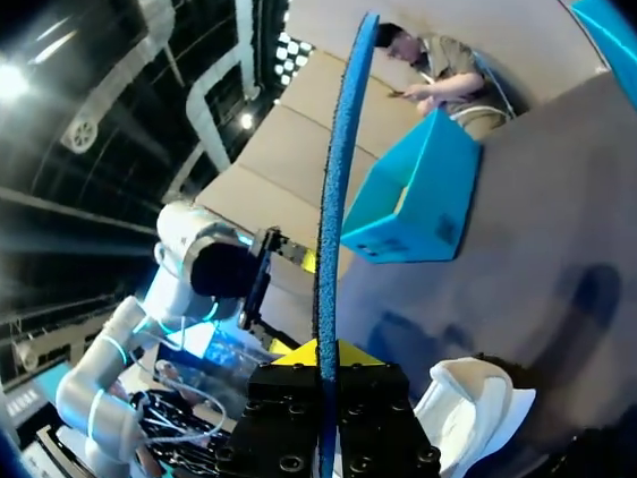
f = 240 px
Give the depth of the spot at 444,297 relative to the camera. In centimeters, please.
Roughly 35.2 centimetres.

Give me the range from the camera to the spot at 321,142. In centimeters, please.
Roughly 234.0 centimetres.

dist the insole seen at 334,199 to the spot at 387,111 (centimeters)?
Roughly 268.7 centimetres.

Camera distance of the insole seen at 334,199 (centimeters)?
Roughly 7.4 centimetres.

